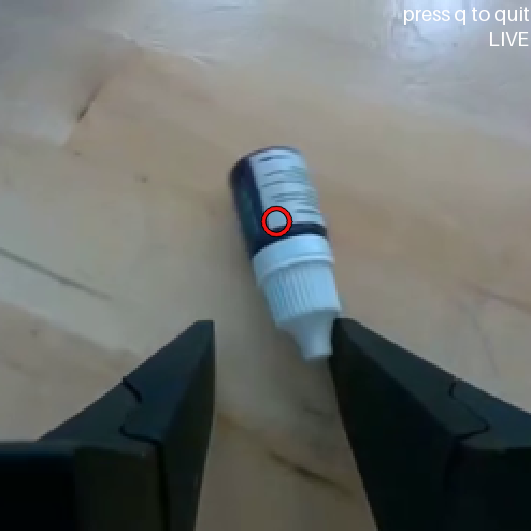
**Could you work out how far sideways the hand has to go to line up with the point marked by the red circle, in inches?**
left: 0.1

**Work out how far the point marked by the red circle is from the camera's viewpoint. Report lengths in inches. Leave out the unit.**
3.9

